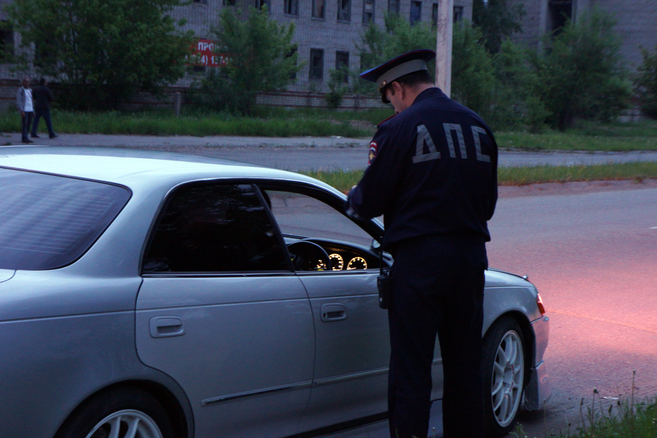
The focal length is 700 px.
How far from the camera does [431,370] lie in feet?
11.7

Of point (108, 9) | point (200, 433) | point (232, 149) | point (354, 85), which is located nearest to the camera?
point (200, 433)

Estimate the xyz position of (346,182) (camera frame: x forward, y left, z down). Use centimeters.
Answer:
(1343, -35, -70)

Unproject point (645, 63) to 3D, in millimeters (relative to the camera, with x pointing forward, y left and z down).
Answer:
(56250, -25635, -12590)

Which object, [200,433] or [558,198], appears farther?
[558,198]

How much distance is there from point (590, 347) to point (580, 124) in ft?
155

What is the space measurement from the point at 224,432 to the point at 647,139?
46.0 m

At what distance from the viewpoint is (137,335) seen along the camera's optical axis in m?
2.45

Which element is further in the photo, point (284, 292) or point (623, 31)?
point (623, 31)

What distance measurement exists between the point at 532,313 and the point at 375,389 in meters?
1.23

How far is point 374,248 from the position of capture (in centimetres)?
368

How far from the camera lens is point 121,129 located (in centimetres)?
2534

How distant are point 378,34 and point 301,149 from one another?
23447 millimetres

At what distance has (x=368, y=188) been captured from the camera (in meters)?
3.01

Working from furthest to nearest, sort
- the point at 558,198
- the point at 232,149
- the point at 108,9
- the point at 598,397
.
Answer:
the point at 108,9 > the point at 232,149 > the point at 558,198 > the point at 598,397

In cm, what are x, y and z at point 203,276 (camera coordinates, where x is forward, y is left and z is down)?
(278, 50, 23)

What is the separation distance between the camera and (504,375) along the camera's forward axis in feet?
12.8

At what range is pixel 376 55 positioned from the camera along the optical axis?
148 ft

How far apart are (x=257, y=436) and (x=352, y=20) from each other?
51.3 metres

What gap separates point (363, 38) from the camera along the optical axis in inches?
1848

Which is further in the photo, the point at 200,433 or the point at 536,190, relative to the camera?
the point at 536,190

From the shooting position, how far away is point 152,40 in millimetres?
32719

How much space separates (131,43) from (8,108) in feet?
20.7
